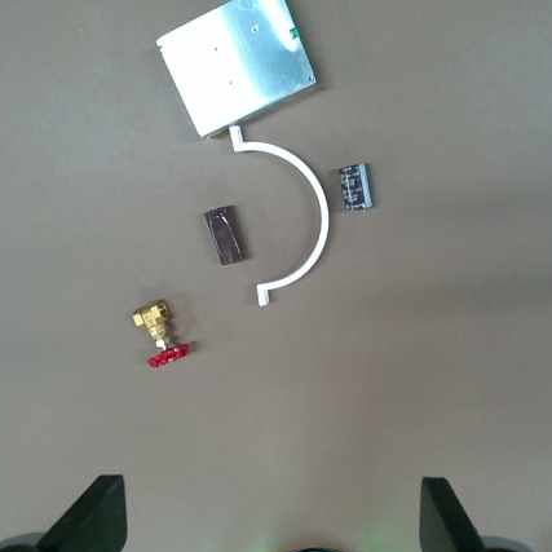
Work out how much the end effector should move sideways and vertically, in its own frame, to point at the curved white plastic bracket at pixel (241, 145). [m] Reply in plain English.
The alignment correction needed for the curved white plastic bracket at pixel (241, 145) in the gripper's own frame is 0.057 meters to the left and 0.209 meters up.
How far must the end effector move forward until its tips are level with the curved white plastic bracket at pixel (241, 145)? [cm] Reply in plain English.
The along-axis distance from the fingertips to the curved white plastic bracket at pixel (241, 145) works out to 38.2 centimeters.
